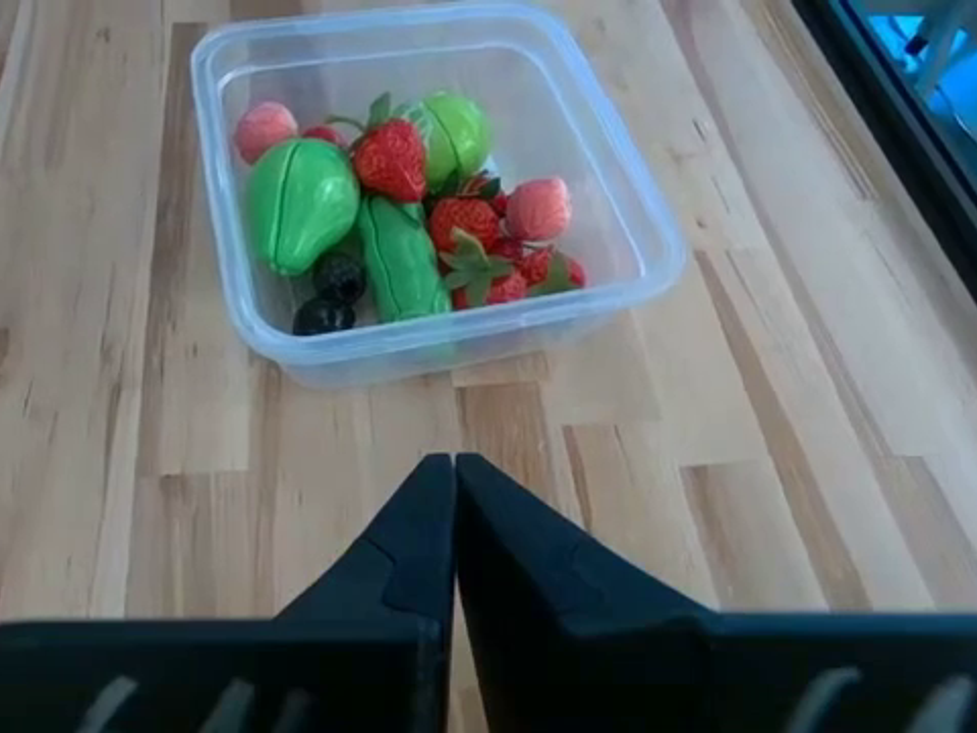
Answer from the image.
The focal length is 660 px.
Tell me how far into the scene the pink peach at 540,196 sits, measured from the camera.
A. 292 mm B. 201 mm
A

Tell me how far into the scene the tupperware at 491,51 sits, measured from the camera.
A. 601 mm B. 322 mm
B

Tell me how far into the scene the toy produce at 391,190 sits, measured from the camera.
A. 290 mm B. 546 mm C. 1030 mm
A

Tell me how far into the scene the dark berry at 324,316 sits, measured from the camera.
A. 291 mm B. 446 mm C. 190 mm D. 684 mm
A

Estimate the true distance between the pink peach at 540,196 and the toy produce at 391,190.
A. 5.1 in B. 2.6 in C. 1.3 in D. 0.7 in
B

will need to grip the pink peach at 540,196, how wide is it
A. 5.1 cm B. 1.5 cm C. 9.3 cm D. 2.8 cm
D

